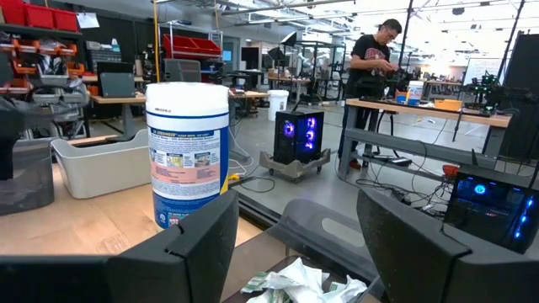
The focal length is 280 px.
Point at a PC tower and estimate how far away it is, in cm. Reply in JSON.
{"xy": [298, 124], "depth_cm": 235.6}
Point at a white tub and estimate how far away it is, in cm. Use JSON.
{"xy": [107, 168], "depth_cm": 49.5}
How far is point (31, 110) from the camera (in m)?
0.421
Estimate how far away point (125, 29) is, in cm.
420.5
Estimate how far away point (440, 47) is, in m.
4.574
